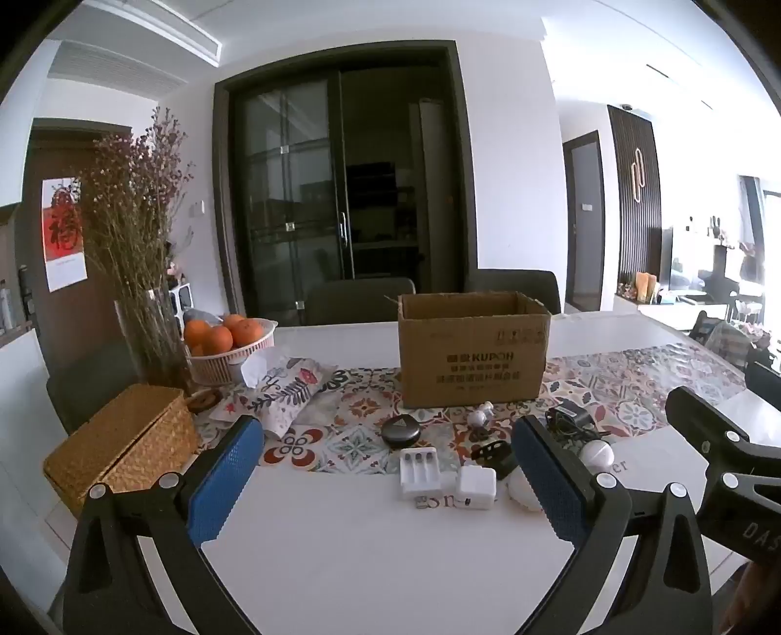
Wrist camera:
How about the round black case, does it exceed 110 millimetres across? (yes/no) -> No
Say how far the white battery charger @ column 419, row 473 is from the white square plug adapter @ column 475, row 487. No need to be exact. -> 81 millimetres
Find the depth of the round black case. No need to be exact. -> 387 millimetres
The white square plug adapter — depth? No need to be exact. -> 277 millimetres
